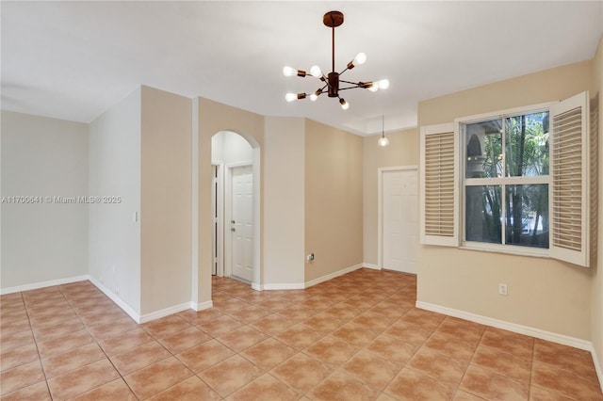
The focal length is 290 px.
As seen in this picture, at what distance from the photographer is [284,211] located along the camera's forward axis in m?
4.60

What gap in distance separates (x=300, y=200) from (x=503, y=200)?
8.74 ft

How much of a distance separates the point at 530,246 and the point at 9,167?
7067 millimetres

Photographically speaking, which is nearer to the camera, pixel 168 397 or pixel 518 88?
pixel 168 397

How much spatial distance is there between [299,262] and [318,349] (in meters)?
1.90

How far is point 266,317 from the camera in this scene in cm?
352

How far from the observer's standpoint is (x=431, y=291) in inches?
148

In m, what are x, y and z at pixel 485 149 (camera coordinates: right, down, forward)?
(2.18, -0.61, 3.45)

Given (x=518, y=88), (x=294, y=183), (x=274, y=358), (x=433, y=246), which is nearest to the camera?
(x=274, y=358)

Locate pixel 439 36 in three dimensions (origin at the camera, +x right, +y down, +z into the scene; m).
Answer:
(1.12, -1.34, 2.38)

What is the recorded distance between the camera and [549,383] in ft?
7.52

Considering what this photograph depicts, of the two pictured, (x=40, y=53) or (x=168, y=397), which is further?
(x=40, y=53)

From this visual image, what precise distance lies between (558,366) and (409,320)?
4.35 feet

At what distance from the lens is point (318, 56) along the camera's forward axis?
2705 mm

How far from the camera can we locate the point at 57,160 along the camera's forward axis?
482 centimetres

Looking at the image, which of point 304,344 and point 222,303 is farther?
point 222,303

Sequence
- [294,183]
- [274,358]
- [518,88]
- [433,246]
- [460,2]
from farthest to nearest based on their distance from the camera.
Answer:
[294,183]
[433,246]
[518,88]
[274,358]
[460,2]

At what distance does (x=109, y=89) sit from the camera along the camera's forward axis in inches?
140

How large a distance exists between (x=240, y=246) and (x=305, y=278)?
4.38ft

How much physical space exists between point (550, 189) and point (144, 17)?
387 cm

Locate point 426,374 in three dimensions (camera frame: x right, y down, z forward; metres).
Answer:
(1.03, 1.43, 2.41)

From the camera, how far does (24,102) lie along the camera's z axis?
402 cm

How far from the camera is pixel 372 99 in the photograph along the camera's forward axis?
12.8 feet
